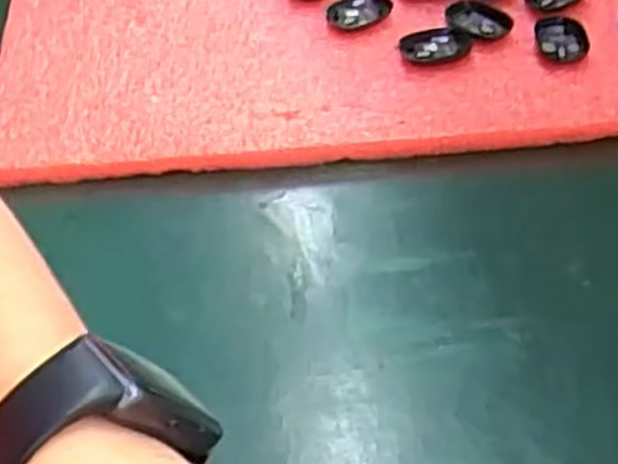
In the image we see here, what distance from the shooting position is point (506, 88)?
358mm

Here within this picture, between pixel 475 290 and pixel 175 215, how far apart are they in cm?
10.6

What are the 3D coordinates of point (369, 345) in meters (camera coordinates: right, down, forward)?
(0.019, 0.035, 0.294)

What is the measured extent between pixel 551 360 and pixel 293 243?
92mm

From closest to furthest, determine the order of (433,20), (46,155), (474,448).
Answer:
(474,448) < (46,155) < (433,20)

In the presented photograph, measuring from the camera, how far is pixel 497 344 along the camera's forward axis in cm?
29.2

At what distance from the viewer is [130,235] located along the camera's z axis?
0.327 meters

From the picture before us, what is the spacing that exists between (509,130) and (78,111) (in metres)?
0.159

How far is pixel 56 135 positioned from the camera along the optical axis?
1.147 ft

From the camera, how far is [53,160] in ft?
1.123

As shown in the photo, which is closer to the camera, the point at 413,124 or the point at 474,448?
the point at 474,448

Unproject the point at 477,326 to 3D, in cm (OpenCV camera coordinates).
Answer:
(5.2, 3.0, 29.7)

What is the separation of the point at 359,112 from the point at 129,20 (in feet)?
0.367

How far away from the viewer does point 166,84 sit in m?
0.368

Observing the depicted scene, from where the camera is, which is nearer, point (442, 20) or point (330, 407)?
point (330, 407)

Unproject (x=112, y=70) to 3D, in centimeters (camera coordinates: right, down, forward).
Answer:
(-7.7, -6.4, 37.5)

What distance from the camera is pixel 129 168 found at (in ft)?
1.114

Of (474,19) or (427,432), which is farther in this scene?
(474,19)

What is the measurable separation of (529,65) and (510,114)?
0.032m

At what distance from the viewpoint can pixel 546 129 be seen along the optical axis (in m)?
0.344

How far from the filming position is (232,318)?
0.992ft

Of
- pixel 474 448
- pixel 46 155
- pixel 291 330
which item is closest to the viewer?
pixel 474 448

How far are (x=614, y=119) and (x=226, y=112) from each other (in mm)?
143
